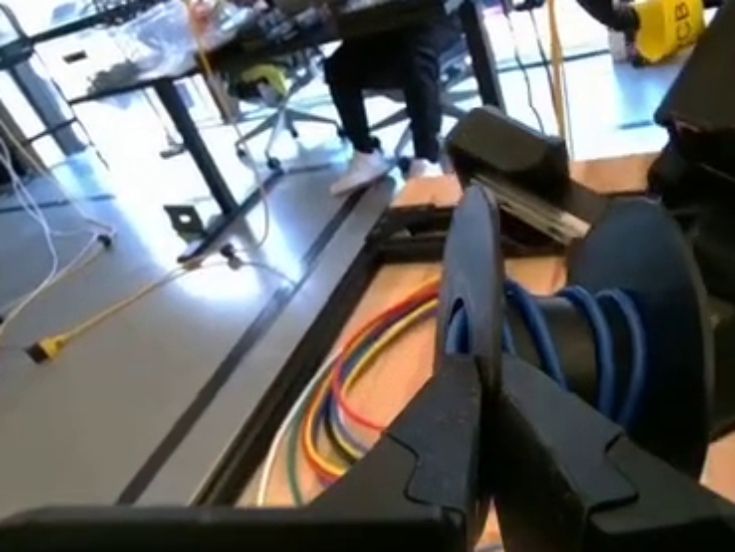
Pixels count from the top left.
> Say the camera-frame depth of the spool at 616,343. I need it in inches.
Somewhere near 5.2 inches.
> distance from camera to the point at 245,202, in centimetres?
Estimated at 329.3 centimetres.
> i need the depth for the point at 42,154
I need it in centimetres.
Around 467.1 centimetres.
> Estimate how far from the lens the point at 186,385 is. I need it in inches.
Maybe 85.9 inches.
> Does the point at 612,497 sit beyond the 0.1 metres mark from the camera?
no
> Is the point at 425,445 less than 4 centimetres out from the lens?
no
